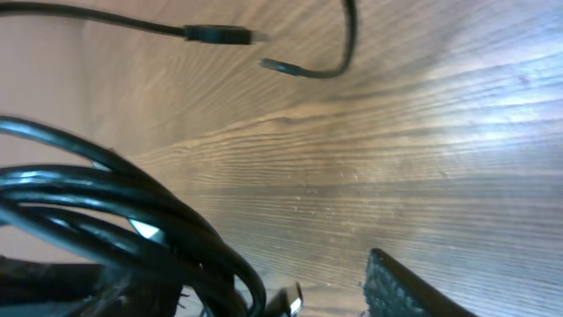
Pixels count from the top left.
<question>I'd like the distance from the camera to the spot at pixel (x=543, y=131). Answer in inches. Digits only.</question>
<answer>5.9</answer>
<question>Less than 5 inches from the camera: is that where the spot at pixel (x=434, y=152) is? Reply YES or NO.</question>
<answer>NO</answer>
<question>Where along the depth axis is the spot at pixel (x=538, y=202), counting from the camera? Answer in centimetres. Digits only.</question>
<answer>15.2</answer>
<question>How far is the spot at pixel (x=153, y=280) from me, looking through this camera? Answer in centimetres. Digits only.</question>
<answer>7.0</answer>
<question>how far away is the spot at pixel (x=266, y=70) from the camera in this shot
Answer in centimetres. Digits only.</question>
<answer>28.6</answer>
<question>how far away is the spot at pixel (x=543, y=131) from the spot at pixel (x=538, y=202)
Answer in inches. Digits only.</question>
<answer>1.5</answer>
